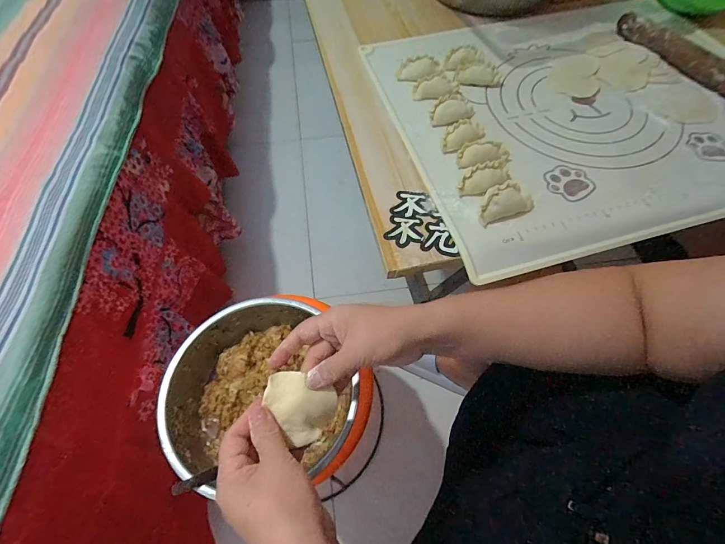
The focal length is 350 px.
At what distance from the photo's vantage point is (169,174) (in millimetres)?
652

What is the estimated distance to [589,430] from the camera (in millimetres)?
377

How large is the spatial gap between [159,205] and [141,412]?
1.114 ft

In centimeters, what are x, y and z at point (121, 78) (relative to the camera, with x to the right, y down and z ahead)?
(-40.1, -32.1, 58.4)

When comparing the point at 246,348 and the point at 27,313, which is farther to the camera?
the point at 246,348

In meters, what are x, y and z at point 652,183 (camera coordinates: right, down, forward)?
(0.310, -0.095, 0.376)

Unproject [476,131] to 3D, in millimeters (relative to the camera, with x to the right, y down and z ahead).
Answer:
(132, -162, 406)

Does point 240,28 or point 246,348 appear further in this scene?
point 240,28

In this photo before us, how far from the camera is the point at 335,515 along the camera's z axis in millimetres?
675

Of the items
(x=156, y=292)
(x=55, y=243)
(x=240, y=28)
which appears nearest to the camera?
(x=55, y=243)

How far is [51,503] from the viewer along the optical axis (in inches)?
13.90

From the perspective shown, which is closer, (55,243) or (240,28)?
(55,243)

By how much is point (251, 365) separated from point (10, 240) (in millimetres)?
303

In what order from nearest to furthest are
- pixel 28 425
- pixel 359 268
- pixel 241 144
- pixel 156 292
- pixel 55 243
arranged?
1. pixel 28 425
2. pixel 55 243
3. pixel 156 292
4. pixel 359 268
5. pixel 241 144

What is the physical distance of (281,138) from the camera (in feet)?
4.026

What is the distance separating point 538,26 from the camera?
1.768ft

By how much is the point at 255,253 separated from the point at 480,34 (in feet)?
2.414

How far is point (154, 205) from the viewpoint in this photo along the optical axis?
1.970 ft

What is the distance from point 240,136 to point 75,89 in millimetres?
672

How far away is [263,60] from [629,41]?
1.404 metres

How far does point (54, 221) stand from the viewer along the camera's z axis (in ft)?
1.366

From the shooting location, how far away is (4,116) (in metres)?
0.482

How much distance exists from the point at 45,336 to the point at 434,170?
0.447 meters
